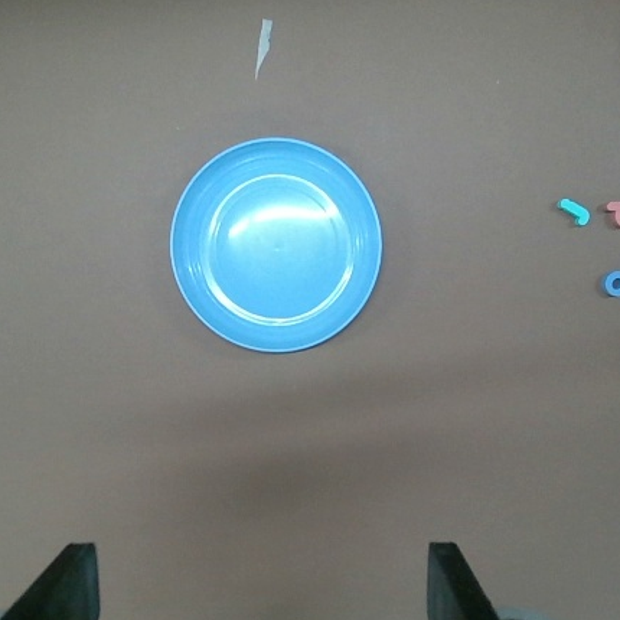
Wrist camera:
The blue plate at [274, 235] has a width of 19.7 centimeters.
